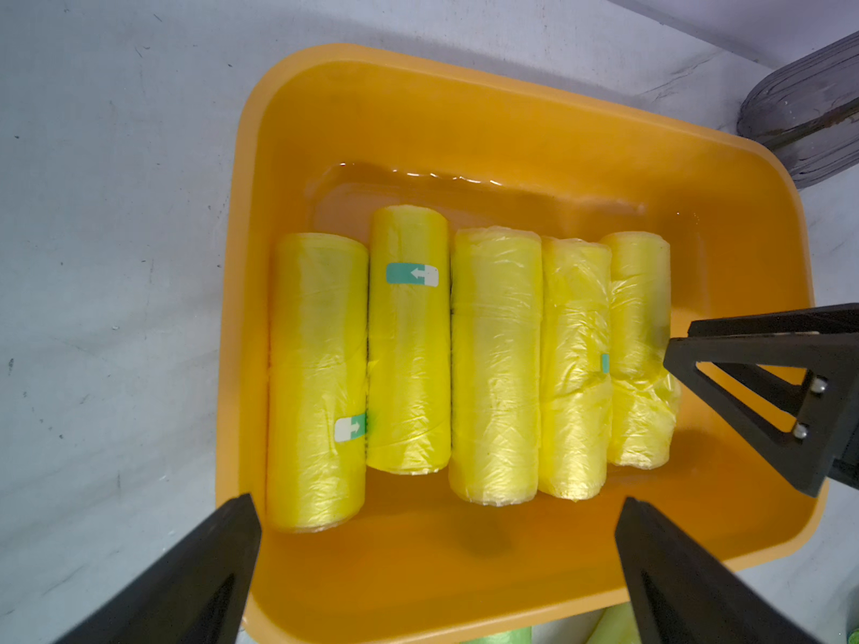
On the horizontal axis of the image, the gripper is positioned relative to the roll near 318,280 on the right.
The gripper lines up with the storage box near 368,128 by moving to the left.
Vertical direction in the photo, the roll to the storage box near 368,128: up.
